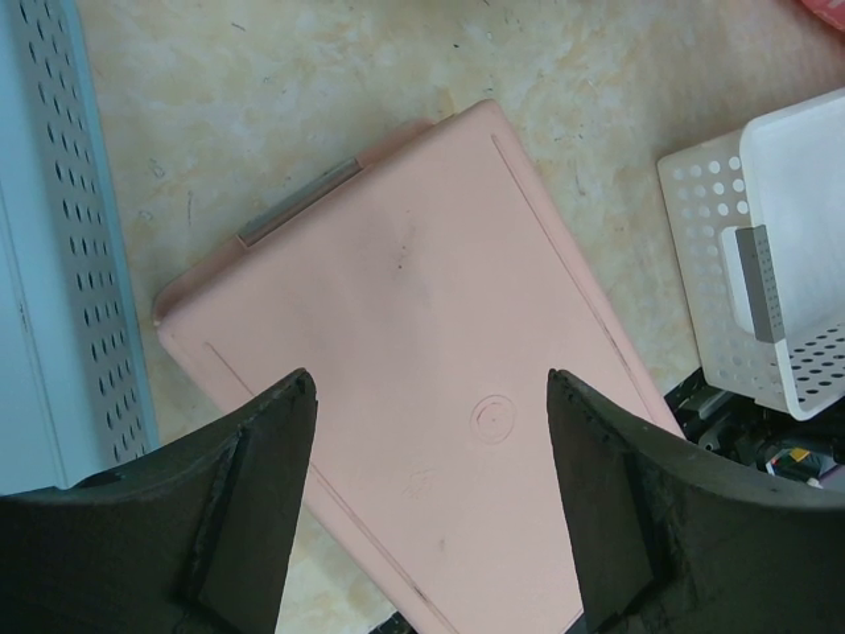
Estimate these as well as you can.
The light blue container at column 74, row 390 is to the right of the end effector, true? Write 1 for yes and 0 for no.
0

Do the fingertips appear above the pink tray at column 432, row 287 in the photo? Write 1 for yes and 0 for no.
0

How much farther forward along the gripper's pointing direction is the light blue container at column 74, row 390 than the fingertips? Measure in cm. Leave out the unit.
2.2

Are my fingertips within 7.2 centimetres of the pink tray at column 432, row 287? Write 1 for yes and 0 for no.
0

